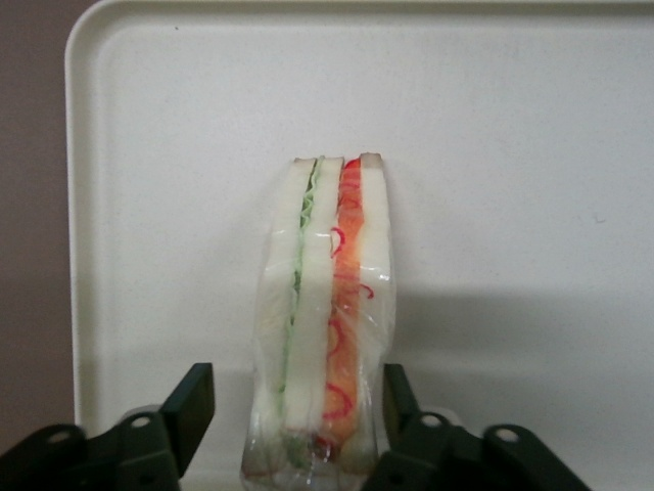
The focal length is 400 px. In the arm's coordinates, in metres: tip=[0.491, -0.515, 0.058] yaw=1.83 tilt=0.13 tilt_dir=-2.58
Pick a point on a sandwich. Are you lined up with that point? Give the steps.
Sandwich: at (325, 318)
Spot straight below the gripper: (300, 377)
Gap right in the picture ≈ 0.012 m
Gap up in the picture ≈ 0.029 m
Picture right, in the arm's axes = (cos(yaw), sin(yaw)) = (cos(1.83), sin(1.83)) = (-0.256, 0.967)
Picture up, in the arm's axes = (-sin(yaw), cos(yaw)) = (-0.967, -0.256)
Move = gap right * picture right + gap up * picture up = 0.012 * (-0.256, 0.967) + 0.029 * (-0.967, -0.256) = (-0.031, 0.004) m
New position = tip + move = (0.491, -0.515) + (-0.031, 0.004) = (0.460, -0.511) m
Distance to move = sqrt((-0.031)^2 + 0.004^2) = 0.031 m
Lined up (within 0.02 m)? 0.031 >= 0.02, so no
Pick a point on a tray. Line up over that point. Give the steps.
Tray: at (510, 153)
Spot straight below the gripper: (300, 377)
Gap right in the picture ≈ 0.106 m
Gap up in the picture ≈ 0.099 m
Picture right, in the arm's axes = (cos(yaw), sin(yaw)) = (cos(1.83), sin(1.83)) = (-0.256, 0.967)
Picture up, in the arm's axes = (-sin(yaw), cos(yaw)) = (-0.967, -0.256)
Move = gap right * picture right + gap up * picture up = 0.106 * (-0.256, 0.967) + 0.099 * (-0.967, -0.256) = (-0.123, 0.077) m
New position = tip + move = (0.491, -0.515) + (-0.123, 0.077) = (0.368, -0.438) m
Distance to move = sqrt((-0.123)^2 + 0.077^2) = 0.145 m
Already lined up (within 0.02 m)? 0.145 >= 0.02, so no
